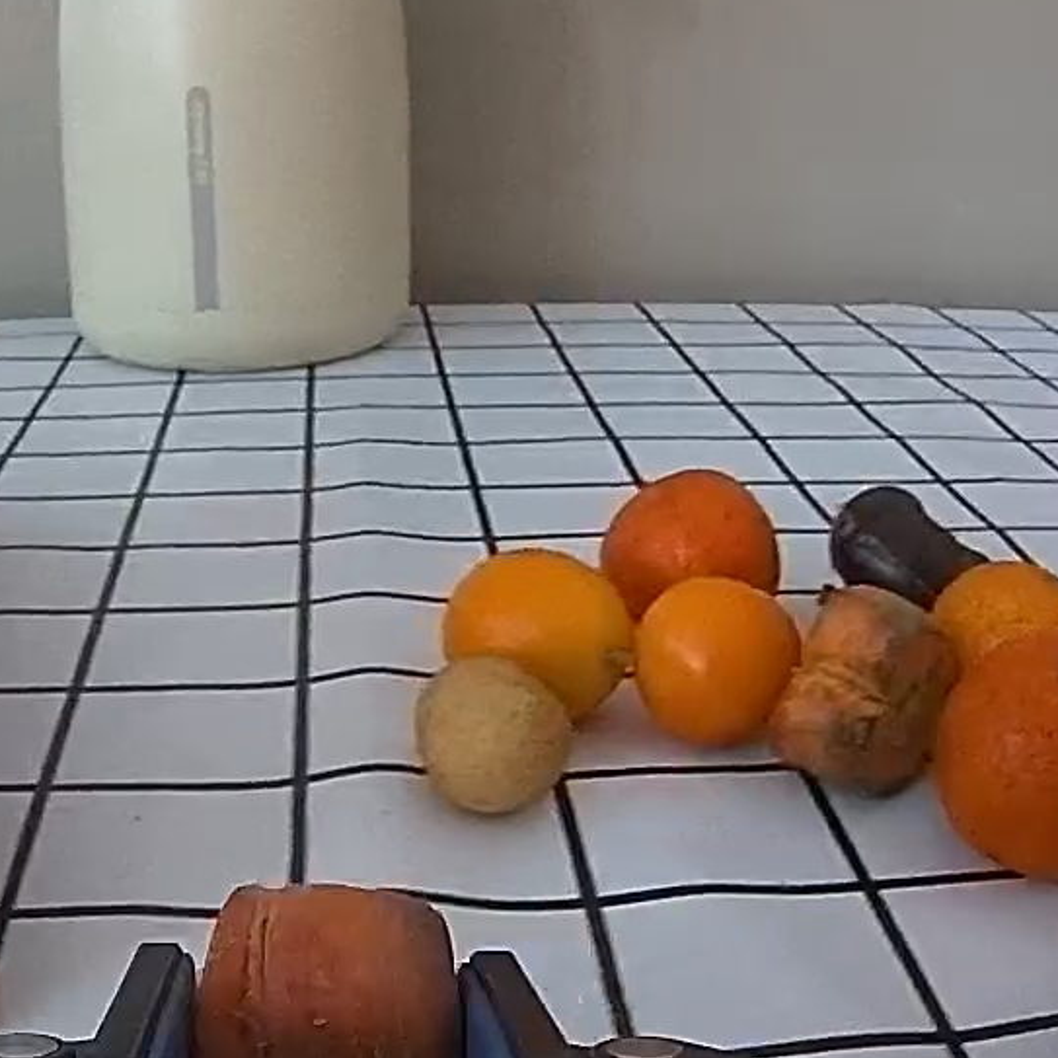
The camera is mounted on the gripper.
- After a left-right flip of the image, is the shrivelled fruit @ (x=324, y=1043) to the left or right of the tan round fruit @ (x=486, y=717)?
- Right
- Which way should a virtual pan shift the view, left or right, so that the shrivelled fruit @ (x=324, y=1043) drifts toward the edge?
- Right
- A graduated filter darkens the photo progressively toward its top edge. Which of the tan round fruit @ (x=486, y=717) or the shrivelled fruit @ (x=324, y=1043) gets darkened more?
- The tan round fruit
